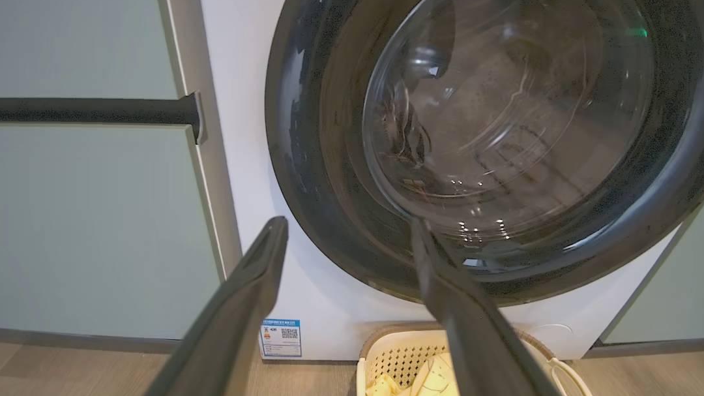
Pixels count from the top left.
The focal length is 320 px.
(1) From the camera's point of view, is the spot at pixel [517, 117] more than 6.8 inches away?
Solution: yep
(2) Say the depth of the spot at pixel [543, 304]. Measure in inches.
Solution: 19.1 inches
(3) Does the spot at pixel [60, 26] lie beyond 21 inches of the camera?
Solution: nope
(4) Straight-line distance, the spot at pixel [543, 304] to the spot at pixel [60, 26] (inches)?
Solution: 26.3 inches
